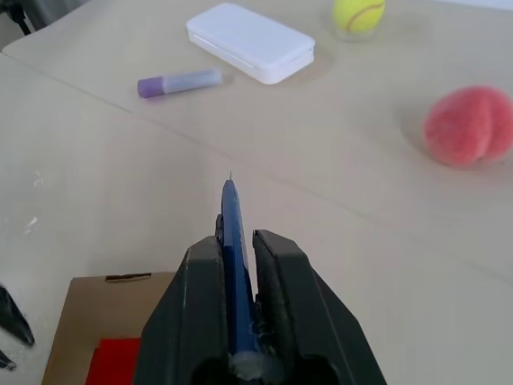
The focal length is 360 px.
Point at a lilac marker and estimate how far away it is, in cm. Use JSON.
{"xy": [158, 85], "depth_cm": 45.6}
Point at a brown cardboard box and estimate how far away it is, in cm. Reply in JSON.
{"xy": [93, 297], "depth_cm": 24.3}
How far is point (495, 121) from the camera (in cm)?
28.5
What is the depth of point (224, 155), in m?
0.382
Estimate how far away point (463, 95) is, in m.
0.304
